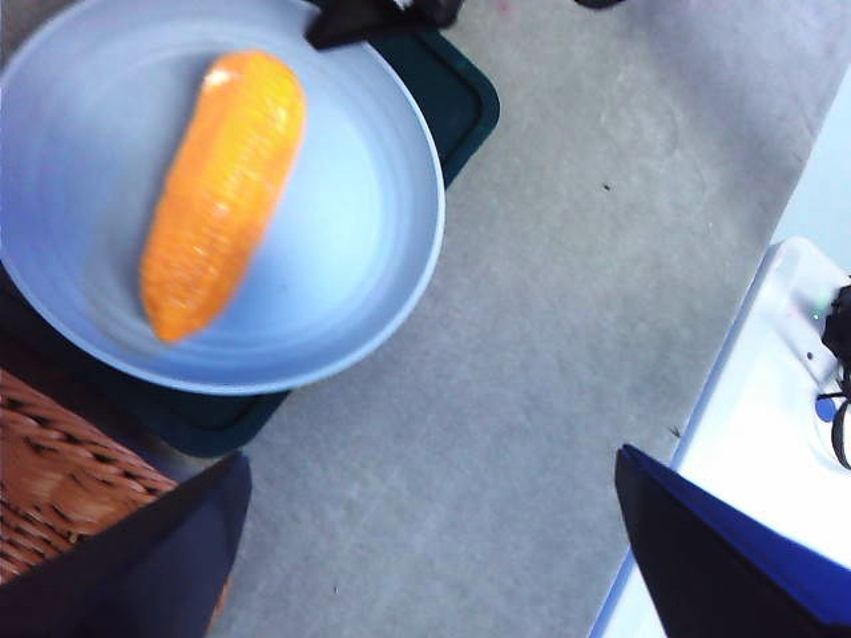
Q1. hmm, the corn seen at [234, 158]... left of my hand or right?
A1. Left

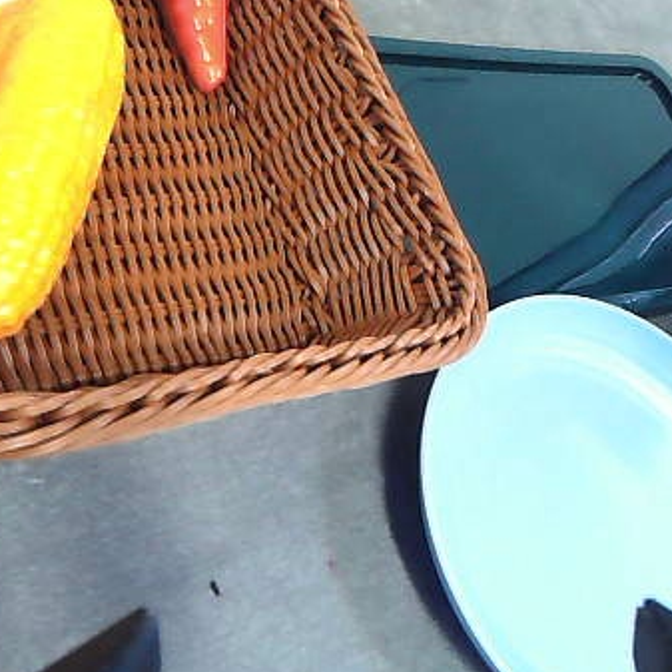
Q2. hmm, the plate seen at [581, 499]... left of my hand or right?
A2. Right

